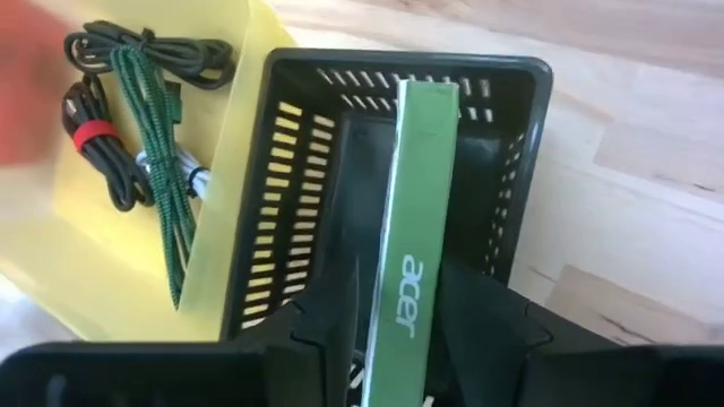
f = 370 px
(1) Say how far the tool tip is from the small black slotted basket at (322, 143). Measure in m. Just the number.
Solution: 0.103
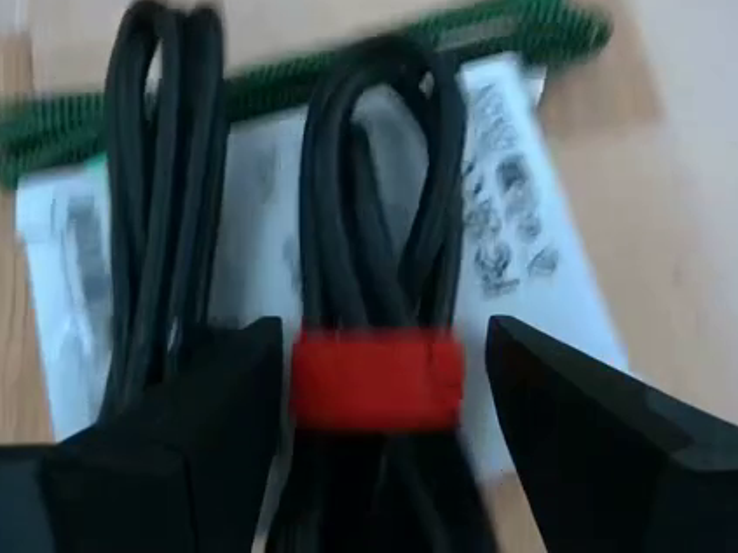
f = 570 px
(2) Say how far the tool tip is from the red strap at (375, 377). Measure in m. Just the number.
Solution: 0.018
